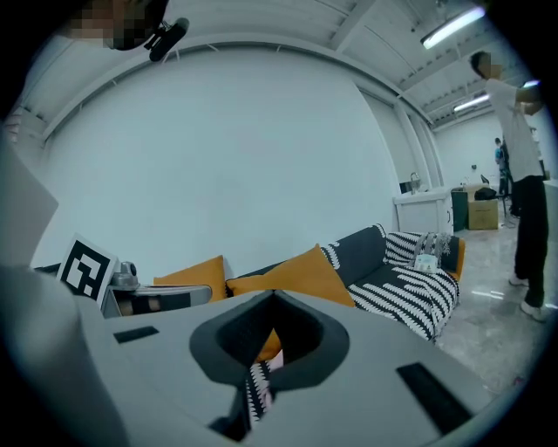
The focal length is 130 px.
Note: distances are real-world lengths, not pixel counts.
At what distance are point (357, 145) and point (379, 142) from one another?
1.354 ft

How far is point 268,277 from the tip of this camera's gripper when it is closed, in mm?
465

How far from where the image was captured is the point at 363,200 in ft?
2.947

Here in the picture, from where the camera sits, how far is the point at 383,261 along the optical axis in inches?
31.65

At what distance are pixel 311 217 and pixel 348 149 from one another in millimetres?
654

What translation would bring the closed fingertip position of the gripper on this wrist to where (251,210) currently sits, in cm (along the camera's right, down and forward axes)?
(-13.2, -12.8, 58.4)

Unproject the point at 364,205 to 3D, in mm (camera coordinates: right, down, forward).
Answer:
(671, -148, 902)

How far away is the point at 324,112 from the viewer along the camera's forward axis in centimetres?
83.8

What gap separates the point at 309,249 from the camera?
0.774 m

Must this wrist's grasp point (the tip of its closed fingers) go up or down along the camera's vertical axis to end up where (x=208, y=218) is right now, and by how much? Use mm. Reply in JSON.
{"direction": "up", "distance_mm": 85}

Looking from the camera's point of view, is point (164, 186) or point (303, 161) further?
point (303, 161)

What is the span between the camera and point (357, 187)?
2.912 feet

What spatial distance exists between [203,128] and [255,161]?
1.255 ft

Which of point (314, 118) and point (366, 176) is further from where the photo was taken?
point (366, 176)

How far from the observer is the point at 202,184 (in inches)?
24.61

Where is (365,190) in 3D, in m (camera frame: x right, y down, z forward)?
(0.694, -0.269, 0.911)

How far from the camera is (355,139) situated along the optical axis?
908 mm

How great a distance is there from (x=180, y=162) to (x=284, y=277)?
0.799 m

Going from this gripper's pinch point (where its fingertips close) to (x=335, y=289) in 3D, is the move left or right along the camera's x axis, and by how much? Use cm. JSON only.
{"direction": "right", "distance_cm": 27.0}

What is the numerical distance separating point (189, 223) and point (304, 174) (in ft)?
2.331

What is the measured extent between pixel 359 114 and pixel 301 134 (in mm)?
828

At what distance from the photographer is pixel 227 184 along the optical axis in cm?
66.0

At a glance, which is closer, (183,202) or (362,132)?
(183,202)

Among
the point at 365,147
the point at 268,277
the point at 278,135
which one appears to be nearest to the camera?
the point at 268,277

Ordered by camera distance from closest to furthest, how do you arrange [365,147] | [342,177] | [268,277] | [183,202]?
[268,277] < [183,202] < [342,177] < [365,147]

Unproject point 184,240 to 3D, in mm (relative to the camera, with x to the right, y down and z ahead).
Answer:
(-481, 81, 595)

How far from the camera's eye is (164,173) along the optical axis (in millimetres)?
565
